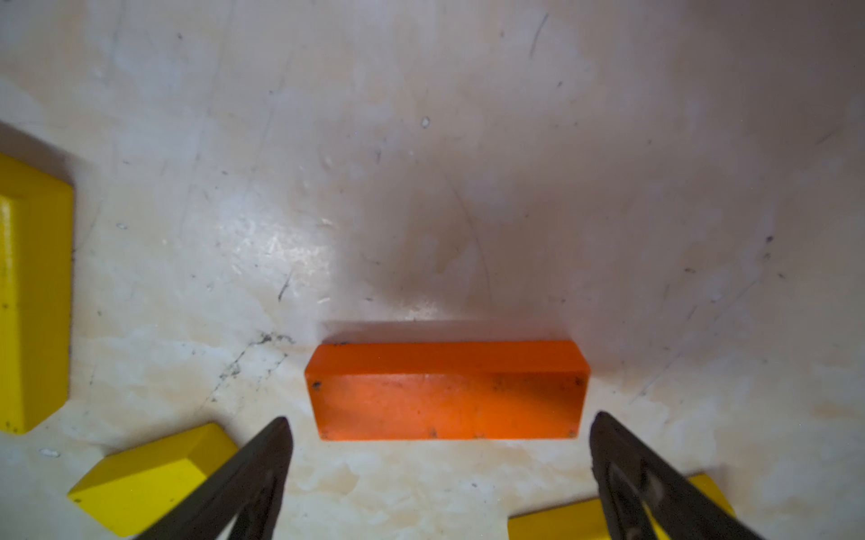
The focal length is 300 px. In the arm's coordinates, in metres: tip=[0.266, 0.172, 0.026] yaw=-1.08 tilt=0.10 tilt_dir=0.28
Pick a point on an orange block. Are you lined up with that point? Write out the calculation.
Orange block: pixel (445, 392)
Where the gripper would land: (434, 422)
Gap right in the image: about 0.003 m
Gap up in the image: about 0.013 m
Image right, in the arm's axes = (cos(yaw), sin(yaw)) = (cos(-1.08), sin(-1.08)) = (0.471, -0.882)
Image up, in the arm's axes = (-sin(yaw), cos(yaw)) = (0.882, 0.471)
Move = gap right * image right + gap up * image up = 0.003 * (0.471, -0.882) + 0.013 * (0.882, 0.471) = (0.013, 0.003) m
Goal = tip + move = (0.266, 0.172) + (0.013, 0.003) = (0.279, 0.175) m
Distance to move = sqrt(0.013^2 + 0.003^2) = 0.013 m
Lined up (within 0.02 m)? 0.013 < 0.02, so yes
